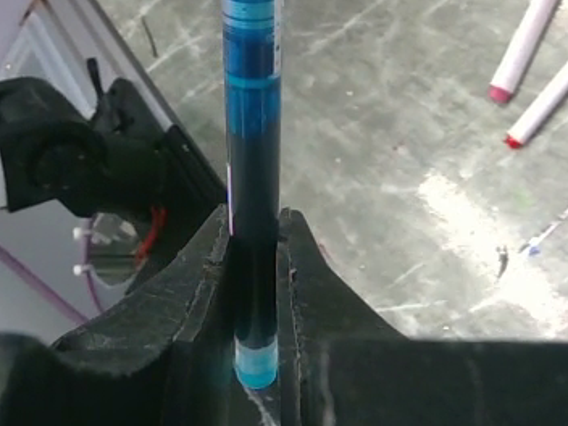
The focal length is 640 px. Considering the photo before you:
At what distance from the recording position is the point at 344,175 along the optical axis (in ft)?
1.347

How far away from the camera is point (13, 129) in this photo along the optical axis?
0.386 meters

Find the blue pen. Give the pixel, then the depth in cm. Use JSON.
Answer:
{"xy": [252, 52], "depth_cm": 9.8}

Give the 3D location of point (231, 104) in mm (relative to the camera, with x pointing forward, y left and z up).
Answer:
(105, 9, 18)

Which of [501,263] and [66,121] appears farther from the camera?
[66,121]

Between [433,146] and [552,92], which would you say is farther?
[433,146]

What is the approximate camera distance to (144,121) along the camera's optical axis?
0.527 m

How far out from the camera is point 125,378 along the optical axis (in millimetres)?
44

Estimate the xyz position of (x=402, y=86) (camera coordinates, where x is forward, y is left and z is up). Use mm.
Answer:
(387, -73, 78)

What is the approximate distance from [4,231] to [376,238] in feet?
1.454

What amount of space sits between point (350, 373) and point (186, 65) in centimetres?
50.3

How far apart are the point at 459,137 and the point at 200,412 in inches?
12.64

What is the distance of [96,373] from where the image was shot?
0.043m

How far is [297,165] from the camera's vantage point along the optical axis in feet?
1.425

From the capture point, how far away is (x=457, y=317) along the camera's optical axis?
358mm

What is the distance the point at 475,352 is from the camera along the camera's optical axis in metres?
0.034

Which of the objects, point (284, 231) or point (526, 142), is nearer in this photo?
point (284, 231)

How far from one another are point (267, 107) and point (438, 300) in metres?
0.284
